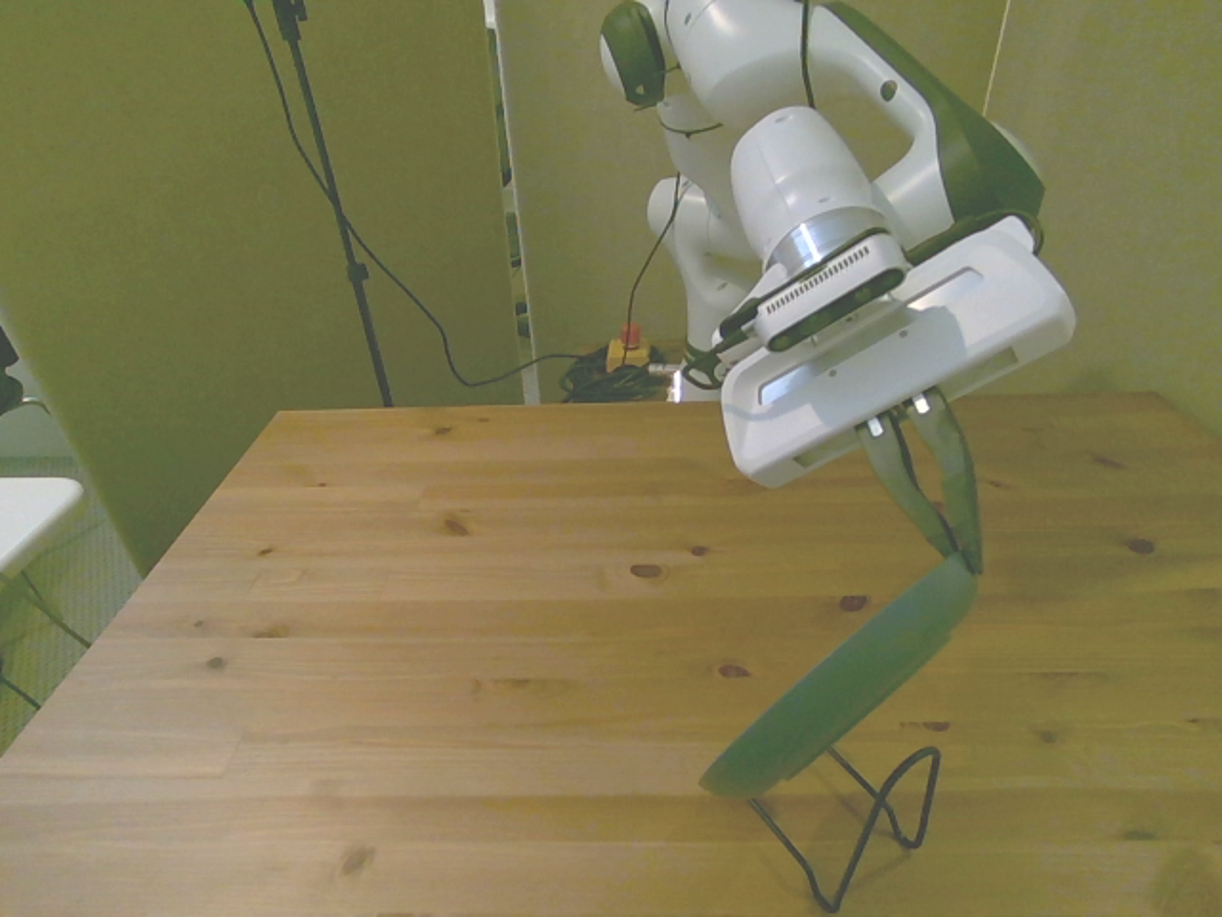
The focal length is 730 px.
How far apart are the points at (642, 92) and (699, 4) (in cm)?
18.0
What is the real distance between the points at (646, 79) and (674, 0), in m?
0.13
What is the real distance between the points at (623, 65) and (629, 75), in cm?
1.1
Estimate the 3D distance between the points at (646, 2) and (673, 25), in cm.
12.2
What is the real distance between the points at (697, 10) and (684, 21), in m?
0.01
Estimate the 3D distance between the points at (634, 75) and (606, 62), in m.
0.04
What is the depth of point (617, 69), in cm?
76.8
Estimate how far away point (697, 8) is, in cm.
62.1
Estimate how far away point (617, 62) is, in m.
0.76
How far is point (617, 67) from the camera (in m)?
0.77
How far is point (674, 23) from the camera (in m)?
0.63
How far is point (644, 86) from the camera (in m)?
0.78
